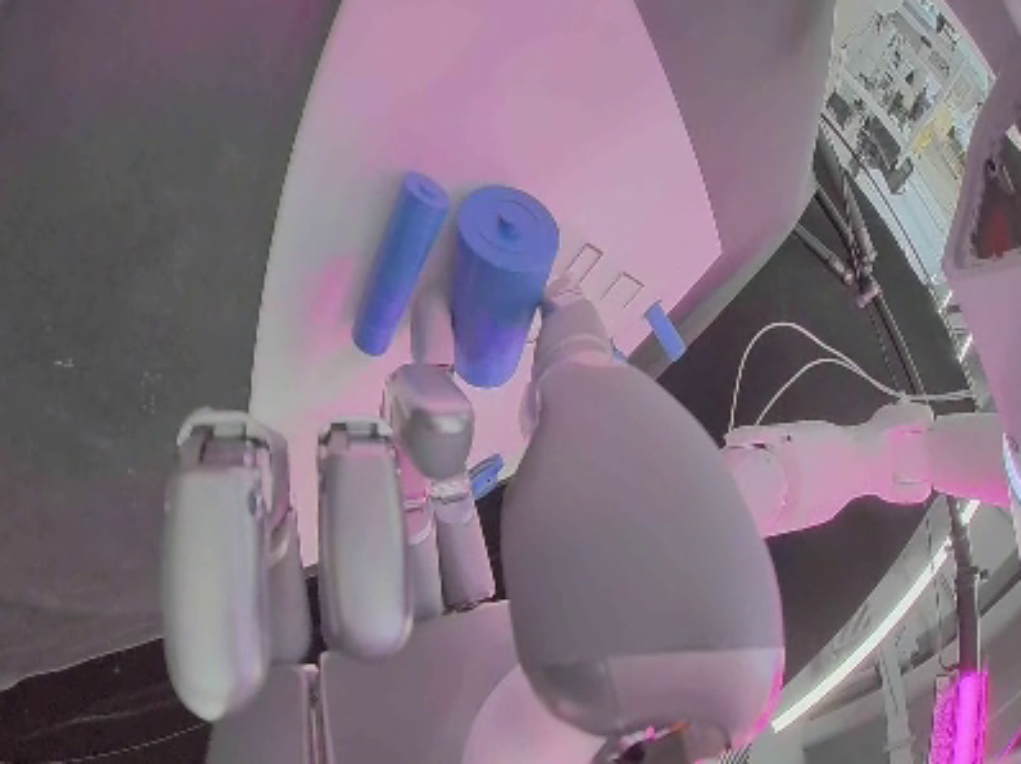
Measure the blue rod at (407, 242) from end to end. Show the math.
Actual size ≈ 5.0 cm
Edge pixels: (369, 351), (430, 180)
Size in the image = √((430 - 369)² + (351 - 180)²) = 182 px
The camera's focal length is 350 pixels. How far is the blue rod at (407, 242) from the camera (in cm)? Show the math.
Depth = focal length × actual size / size in the image = 350 × 5.0 / 182 = 9.6 cm
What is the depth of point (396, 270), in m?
0.096
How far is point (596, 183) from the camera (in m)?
0.140
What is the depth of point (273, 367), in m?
0.114
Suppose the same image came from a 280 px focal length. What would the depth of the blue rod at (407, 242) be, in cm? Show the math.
Depth = focal length × actual size / size in the image = 280 × 5.0 / 182 = 7.7 cm
